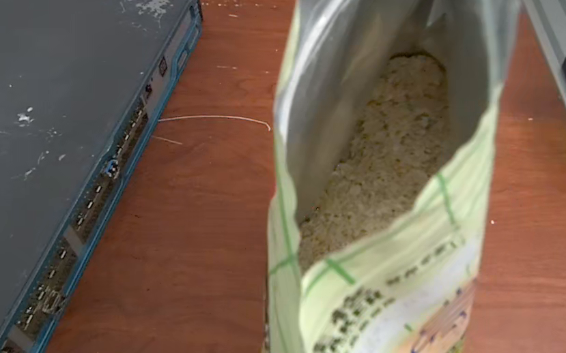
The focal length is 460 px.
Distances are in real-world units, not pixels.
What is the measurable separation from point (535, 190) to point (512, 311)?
4.22 inches

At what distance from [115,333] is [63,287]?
0.05 m

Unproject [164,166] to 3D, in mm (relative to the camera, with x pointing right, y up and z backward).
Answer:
(-100, 8, -396)

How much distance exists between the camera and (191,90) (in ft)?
1.50

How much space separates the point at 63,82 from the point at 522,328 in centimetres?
40.0

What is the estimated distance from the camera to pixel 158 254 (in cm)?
34.6

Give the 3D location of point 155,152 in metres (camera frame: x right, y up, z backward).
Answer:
(-0.111, 0.020, -0.407)

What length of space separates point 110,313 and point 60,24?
0.936ft

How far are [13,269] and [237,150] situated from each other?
0.601 ft

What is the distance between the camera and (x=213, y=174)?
0.39m

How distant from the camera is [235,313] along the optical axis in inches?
12.45

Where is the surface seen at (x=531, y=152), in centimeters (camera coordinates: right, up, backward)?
(21.7, 1.9, -39.0)

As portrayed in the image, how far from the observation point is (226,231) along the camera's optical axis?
355mm

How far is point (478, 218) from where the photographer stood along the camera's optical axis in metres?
0.09

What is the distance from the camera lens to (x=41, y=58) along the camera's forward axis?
422 millimetres

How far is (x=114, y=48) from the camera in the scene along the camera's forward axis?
425mm

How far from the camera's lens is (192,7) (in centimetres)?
48.4
